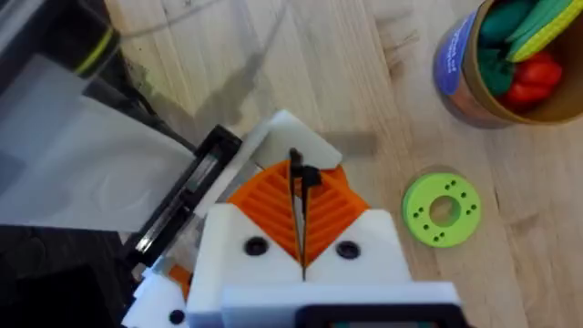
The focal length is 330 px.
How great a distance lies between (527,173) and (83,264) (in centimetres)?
132.0

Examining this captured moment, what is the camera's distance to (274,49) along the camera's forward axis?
38.4cm

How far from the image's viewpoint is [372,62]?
39.0cm

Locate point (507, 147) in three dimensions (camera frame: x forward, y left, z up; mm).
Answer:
(404, -258, 14)

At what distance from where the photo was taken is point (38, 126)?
0.118 meters

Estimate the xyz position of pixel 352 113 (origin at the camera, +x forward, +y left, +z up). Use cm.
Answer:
(39.4, -6.6, 5.4)

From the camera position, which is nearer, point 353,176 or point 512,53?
point 512,53

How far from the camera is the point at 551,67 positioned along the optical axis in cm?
33.4

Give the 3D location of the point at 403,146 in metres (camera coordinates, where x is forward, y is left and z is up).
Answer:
(0.399, -0.128, 0.015)

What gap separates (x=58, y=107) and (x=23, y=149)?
1.9 cm

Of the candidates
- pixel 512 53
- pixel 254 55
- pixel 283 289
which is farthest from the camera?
pixel 254 55

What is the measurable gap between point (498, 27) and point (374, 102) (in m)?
0.140

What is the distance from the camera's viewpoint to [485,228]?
0.412 meters

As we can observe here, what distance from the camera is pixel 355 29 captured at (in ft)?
1.266

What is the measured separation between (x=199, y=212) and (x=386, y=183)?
0.261 m

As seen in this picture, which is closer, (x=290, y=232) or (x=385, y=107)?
(x=290, y=232)

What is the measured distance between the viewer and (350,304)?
0.330 feet

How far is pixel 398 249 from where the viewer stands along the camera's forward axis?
14.1 cm

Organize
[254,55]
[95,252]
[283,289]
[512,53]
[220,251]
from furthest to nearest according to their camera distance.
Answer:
1. [95,252]
2. [254,55]
3. [512,53]
4. [220,251]
5. [283,289]

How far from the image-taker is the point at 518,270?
1.370 feet

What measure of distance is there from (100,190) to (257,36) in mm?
280

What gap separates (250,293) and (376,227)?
69mm

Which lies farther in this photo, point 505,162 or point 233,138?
point 505,162
